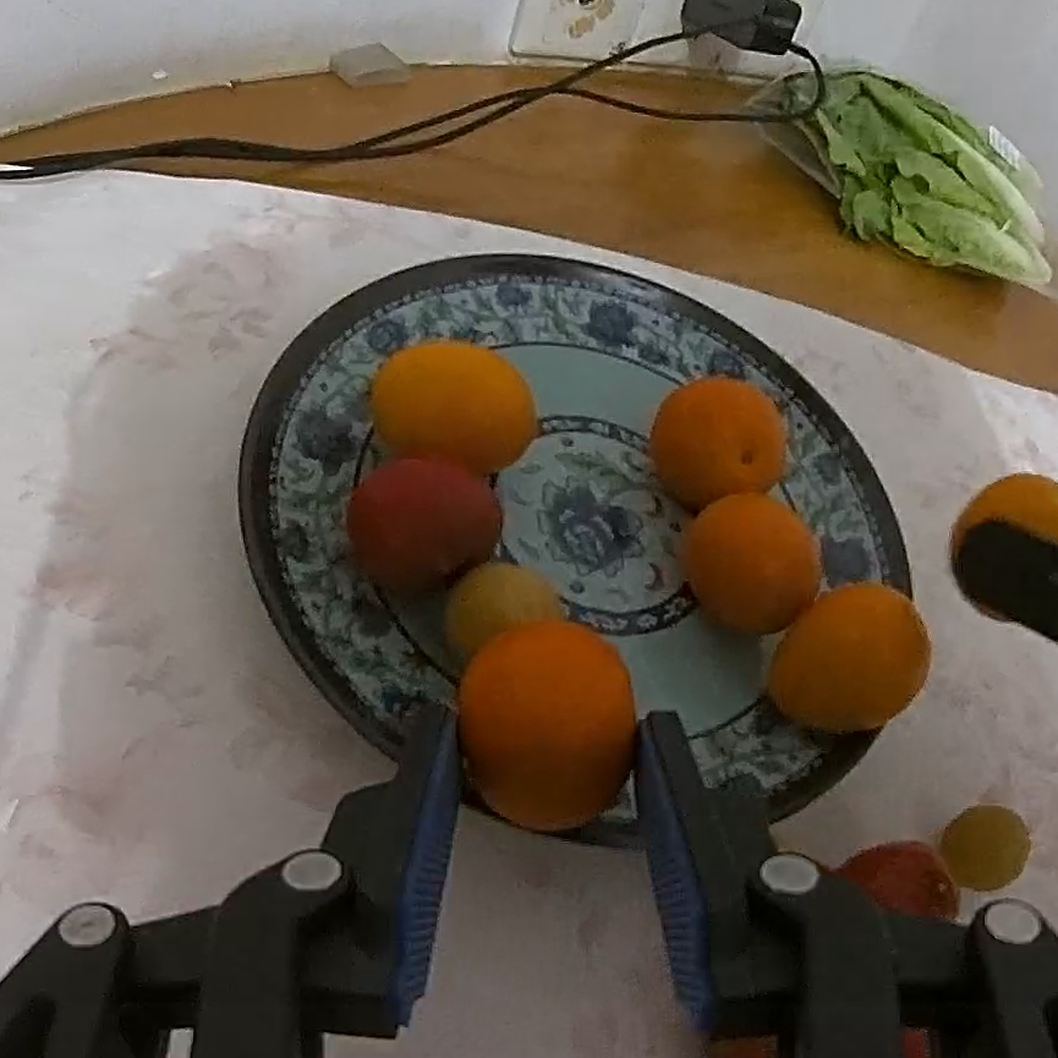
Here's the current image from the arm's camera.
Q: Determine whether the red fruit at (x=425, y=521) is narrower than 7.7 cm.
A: Yes.
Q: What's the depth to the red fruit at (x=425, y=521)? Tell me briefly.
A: Its depth is about 14.9 cm.
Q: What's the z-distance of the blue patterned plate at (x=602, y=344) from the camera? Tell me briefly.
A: About 22.9 cm.
